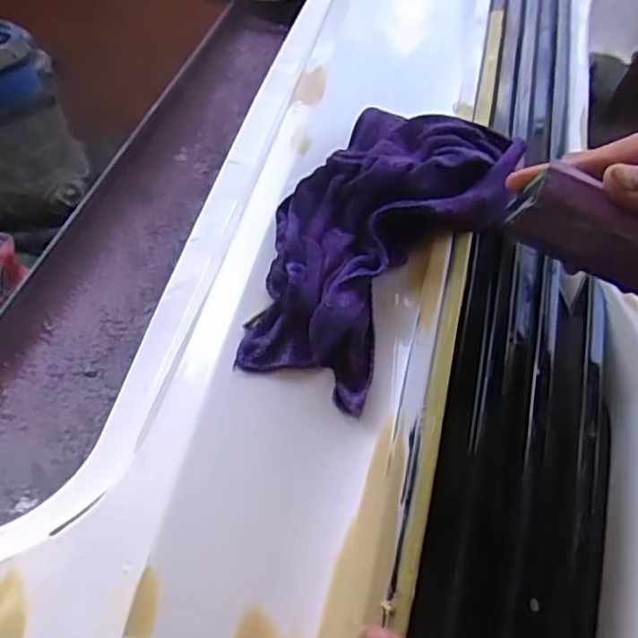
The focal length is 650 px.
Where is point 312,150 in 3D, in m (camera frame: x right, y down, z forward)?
(-0.006, -0.138, 0.530)

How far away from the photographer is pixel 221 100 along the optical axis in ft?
2.88

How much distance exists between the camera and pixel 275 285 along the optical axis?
44.4 centimetres

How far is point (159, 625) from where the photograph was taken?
363 mm

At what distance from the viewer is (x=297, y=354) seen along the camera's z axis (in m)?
0.43

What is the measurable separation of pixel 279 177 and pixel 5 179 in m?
1.48

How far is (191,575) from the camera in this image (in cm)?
37.5

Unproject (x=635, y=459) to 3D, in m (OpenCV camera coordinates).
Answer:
(0.219, 0.097, 0.447)

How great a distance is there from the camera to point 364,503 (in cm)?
39.2

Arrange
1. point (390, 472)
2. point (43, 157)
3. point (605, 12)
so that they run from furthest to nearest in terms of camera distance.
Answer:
point (43, 157) → point (605, 12) → point (390, 472)

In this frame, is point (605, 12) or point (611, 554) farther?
point (605, 12)

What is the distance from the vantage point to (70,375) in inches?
24.02

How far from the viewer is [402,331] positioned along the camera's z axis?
44.7 centimetres

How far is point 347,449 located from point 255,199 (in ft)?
0.75

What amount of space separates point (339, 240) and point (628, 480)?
0.842 feet

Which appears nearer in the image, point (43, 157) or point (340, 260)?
point (340, 260)

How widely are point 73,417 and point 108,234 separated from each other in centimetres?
23.2

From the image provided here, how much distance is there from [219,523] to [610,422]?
0.900 feet

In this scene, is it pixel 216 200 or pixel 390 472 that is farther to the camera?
pixel 216 200

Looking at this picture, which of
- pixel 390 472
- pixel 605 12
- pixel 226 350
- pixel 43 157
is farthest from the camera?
pixel 43 157

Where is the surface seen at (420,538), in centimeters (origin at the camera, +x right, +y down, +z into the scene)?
(6.0, 12.9, 38.0)

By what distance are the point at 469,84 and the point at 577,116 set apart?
32.1 cm

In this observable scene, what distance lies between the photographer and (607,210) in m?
0.33
